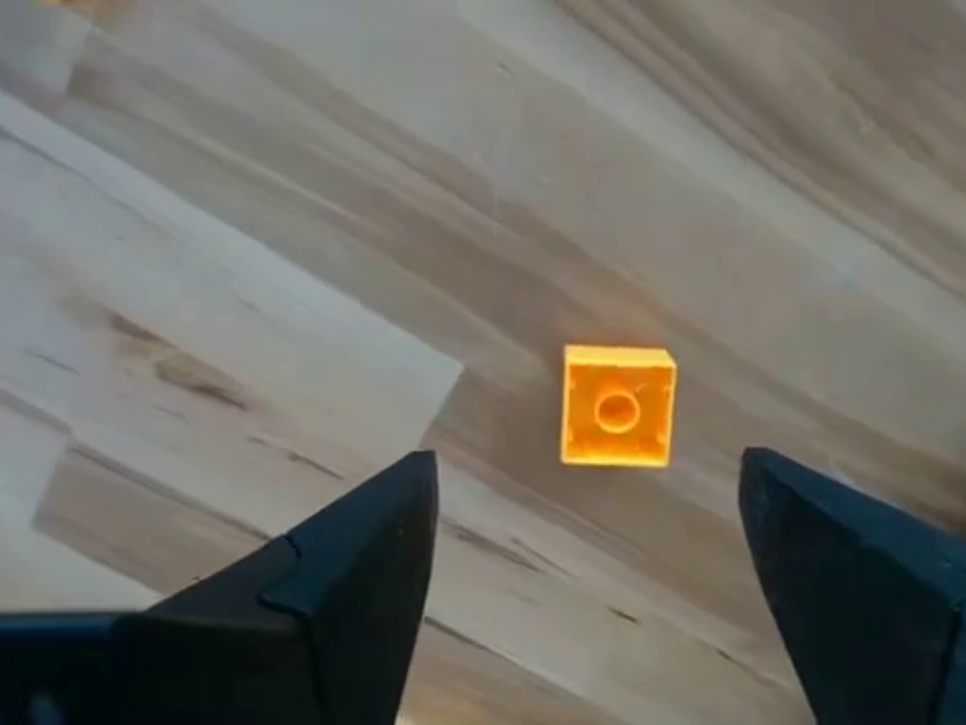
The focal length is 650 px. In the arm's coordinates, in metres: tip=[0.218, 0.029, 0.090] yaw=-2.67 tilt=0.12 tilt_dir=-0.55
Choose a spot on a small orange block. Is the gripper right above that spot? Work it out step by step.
Small orange block: pixel (618, 405)
Spot straight below the gripper: (587, 358)
Gap right in the image ≈ 0.009 m
Gap up in the image ≈ -0.015 m
Image right, in the arm's axes = (cos(yaw), sin(yaw)) = (cos(-2.67), sin(-2.67)) = (-0.891, -0.454)
Image up, in the arm's axes = (-sin(yaw), cos(yaw)) = (0.454, -0.891)
Move = gap right × image right + gap up × image up = 0.009 × (-0.891, -0.454) + (-0.015) × (0.454, -0.891) = (-0.015, 0.009) m
Target = tip + move = (0.218, 0.029) + (-0.015, 0.009) = (0.203, 0.038) m
Distance to move = √((-0.015)² + 0.009²) = 0.017 m
Lined up (within 0.02 m)? 0.017 < 0.02, so yes
